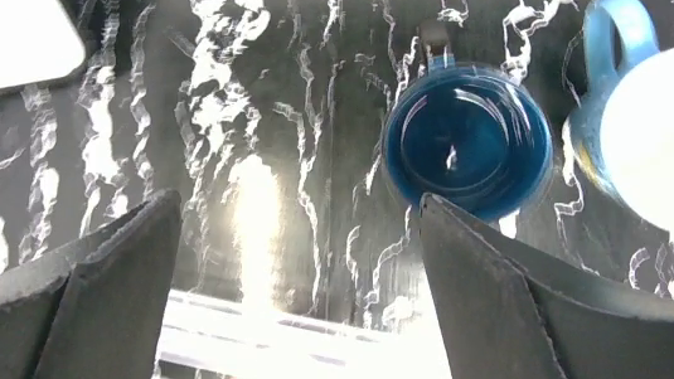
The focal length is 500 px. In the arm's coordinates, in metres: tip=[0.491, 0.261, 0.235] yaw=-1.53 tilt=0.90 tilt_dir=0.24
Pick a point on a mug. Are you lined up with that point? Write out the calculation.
Mug: pixel (634, 127)
Where the gripper would land if it went straight down: (371, 170)
Gap right in the picture ~ 0.133 m
Gap up in the picture ~ 0.026 m
Picture right, in the arm's axes = (cos(yaw), sin(yaw)) = (cos(-1.53), sin(-1.53)) = (0.041, -0.999)
Picture up, in the arm's axes = (-sin(yaw), cos(yaw)) = (0.999, 0.041)
Move = gap right * picture right + gap up * picture up = 0.133 * (0.041, -0.999) + 0.026 * (0.999, 0.041) = (0.031, -0.132) m
Target = tip + move = (0.491, 0.261) + (0.031, -0.132) = (0.522, 0.129) m
Distance to move = sqrt(0.031**2 + (-0.132)**2) = 0.136 m
Lined up (within 0.02 m)? 0.136 >= 0.02, so no
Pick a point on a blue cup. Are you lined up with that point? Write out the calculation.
Blue cup: pixel (466, 137)
Where the gripper would land if it went straight down: (371, 170)
Gap right in the picture ~ 0.066 m
Gap up in the picture ~ 0.022 m
Picture right, in the arm's axes = (cos(yaw), sin(yaw)) = (cos(-1.53), sin(-1.53)) = (0.041, -0.999)
Picture up, in the arm's axes = (-sin(yaw), cos(yaw)) = (0.999, 0.041)
Move = gap right * picture right + gap up * picture up = 0.066 * (0.041, -0.999) + 0.022 * (0.999, 0.041) = (0.025, -0.065) m
Target = tip + move = (0.491, 0.261) + (0.025, -0.065) = (0.516, 0.196) m
Distance to move = sqrt(0.025**2 + (-0.065)**2) = 0.070 m
Lined up (within 0.02 m)? 0.070 >= 0.02, so no
